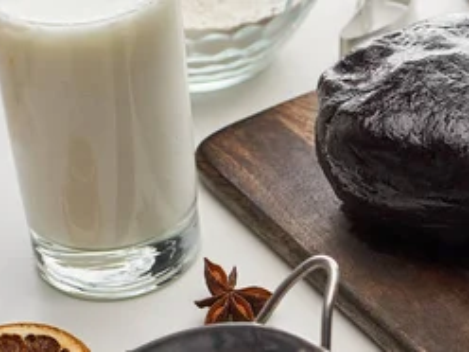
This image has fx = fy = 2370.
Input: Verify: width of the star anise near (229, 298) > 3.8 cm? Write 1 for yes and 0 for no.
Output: 0
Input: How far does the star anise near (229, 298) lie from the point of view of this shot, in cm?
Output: 95.1 cm
